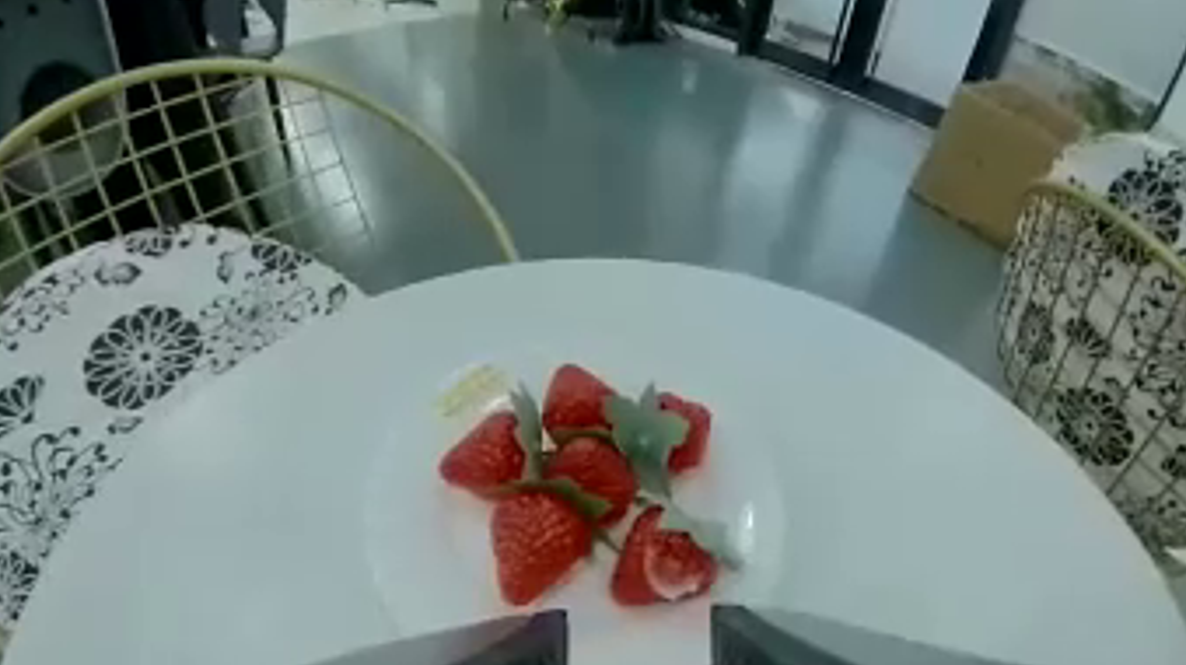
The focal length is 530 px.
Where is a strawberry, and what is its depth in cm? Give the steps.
Pixel: (544, 537)
Endpoints: (498, 574), (567, 505)
Apparent size = √((567 - 498)² + (574 - 505)²) = 98 px
True size ≈ 3.0 cm
Depth = focal length · true size / apparent size = 530 · 3.0 / 98 = 16.2 cm
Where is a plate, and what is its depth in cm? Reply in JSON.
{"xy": [421, 526], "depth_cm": 17.5}
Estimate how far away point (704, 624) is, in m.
0.16
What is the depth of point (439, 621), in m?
0.15
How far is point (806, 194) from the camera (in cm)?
199.6
